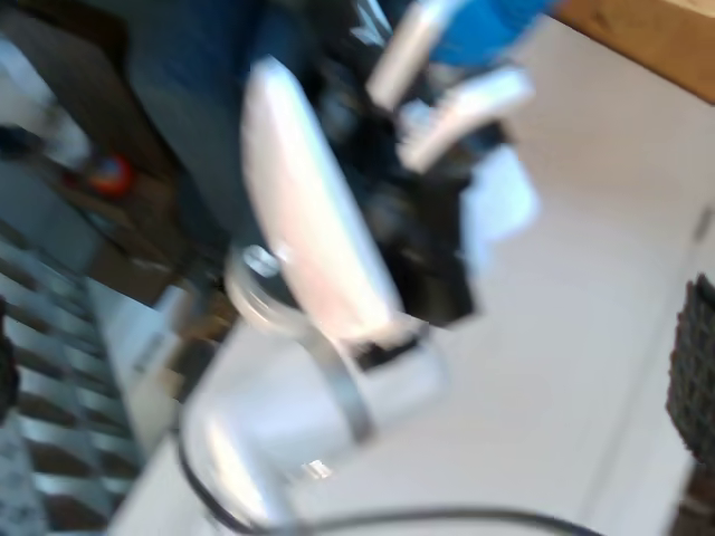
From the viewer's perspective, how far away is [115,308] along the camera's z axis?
4728 millimetres

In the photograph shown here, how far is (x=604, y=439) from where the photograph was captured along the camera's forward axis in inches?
53.09

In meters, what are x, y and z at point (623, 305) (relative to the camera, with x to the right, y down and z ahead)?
(0.546, 0.084, 1.449)

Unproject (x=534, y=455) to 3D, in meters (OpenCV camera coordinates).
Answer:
(0.334, 0.376, 1.356)

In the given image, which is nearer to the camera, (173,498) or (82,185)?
(173,498)

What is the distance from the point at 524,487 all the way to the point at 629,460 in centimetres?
20.8

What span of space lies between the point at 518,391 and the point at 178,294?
143.54 inches

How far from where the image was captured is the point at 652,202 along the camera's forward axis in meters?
1.536

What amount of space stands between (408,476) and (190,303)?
3531 mm

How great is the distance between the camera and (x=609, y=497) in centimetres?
130.8

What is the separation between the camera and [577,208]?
1554 mm

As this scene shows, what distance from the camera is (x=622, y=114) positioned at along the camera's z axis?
162.2 cm

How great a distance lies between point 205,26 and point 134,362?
12.455ft

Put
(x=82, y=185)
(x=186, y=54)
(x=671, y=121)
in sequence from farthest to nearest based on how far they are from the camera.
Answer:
(x=82, y=185) → (x=671, y=121) → (x=186, y=54)

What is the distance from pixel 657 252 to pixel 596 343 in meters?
0.253

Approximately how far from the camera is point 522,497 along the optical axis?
1.331 metres

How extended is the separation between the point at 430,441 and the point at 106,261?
11.823ft

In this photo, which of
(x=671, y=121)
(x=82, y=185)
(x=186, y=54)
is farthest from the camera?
(x=82, y=185)

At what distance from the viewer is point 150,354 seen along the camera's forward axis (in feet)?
15.079

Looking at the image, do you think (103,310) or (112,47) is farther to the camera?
(103,310)

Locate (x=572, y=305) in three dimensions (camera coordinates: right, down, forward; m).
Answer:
(0.443, 0.085, 1.463)

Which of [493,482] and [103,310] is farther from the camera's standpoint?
[103,310]

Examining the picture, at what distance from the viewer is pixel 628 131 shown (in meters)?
1.606
